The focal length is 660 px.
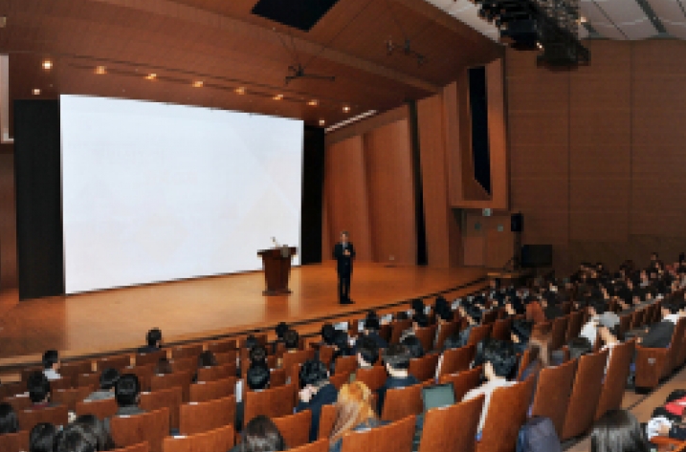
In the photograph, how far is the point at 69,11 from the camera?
870 centimetres

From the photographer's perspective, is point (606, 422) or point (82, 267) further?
point (82, 267)

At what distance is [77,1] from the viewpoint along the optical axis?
332 inches

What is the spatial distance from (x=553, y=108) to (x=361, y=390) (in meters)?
14.3

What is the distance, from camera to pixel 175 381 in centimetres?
501

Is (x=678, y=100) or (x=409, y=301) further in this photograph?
(x=678, y=100)

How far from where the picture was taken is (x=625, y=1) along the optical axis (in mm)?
12055

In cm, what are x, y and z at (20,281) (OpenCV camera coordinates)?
(-611, 105, 1261)

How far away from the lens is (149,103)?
44.8 feet

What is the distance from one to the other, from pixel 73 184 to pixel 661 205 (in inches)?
496

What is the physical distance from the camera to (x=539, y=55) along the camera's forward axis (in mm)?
13629

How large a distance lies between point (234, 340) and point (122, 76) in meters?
6.29

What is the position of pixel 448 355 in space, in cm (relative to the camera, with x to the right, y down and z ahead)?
(73, 90, 460)

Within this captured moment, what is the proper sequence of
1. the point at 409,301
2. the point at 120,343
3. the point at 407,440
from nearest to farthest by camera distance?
the point at 407,440, the point at 120,343, the point at 409,301

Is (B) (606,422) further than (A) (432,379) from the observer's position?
No

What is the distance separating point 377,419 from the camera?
9.36 feet

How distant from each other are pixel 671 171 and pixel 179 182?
10902mm

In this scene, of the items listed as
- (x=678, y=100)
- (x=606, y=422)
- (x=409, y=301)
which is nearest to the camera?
(x=606, y=422)

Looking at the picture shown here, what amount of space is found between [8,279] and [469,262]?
11.8 m

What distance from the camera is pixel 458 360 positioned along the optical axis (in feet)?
15.5

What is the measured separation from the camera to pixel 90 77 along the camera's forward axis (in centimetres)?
1150

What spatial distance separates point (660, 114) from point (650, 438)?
44.5ft

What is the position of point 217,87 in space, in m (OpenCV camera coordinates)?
(-2.47, -2.73, 13.04)
